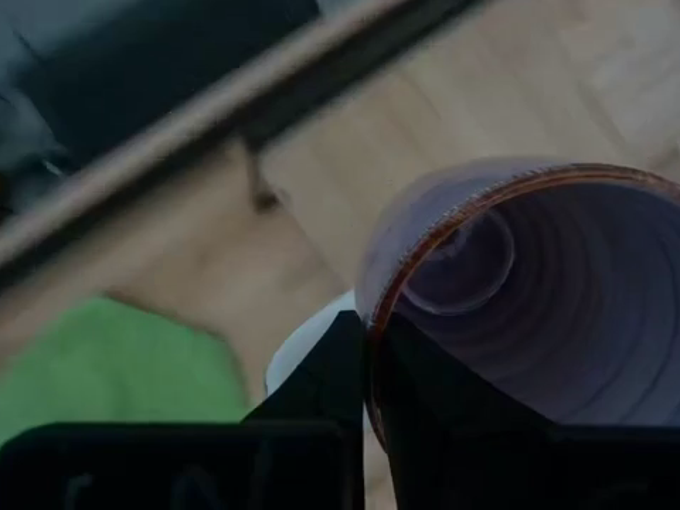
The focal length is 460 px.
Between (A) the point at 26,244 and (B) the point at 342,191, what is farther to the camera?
(A) the point at 26,244

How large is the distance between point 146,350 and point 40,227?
0.120 m

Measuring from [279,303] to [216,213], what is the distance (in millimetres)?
91

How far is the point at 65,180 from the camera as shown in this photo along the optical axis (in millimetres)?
350

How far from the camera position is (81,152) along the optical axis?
0.358 metres

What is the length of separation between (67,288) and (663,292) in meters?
0.375

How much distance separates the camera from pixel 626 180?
0.088 meters

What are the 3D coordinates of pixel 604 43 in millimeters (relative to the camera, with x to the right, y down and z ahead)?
(259, -208, 452)

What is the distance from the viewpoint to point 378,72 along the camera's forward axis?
0.254m

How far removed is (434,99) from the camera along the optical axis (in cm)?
25.7

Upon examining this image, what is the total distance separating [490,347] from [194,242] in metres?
0.278

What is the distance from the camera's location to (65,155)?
35.6 centimetres

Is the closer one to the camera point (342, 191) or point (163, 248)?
point (342, 191)

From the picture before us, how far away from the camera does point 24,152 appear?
0.352m

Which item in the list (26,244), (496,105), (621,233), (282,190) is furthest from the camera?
(26,244)

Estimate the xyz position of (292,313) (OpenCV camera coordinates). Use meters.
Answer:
(-0.040, 0.049, 0.384)

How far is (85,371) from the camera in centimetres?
34.3
